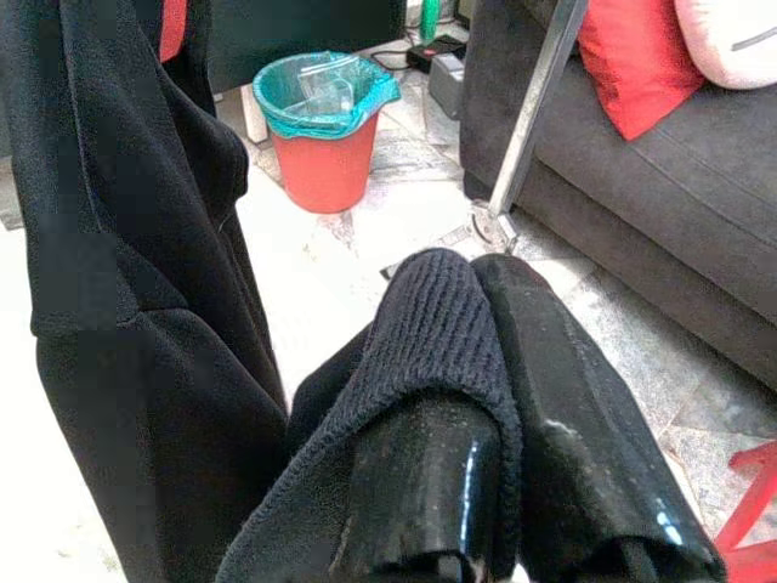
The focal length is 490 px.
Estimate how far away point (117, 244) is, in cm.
12.9
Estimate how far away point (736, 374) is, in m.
0.890
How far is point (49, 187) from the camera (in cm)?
12.2
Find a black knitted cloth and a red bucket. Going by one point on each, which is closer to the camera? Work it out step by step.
Black knitted cloth: at (432, 334), depth ≈ 6.4 cm
Red bucket: at (324, 173), depth ≈ 96.0 cm
Compare the depths: 6.4 < 96.0
Closer: black knitted cloth
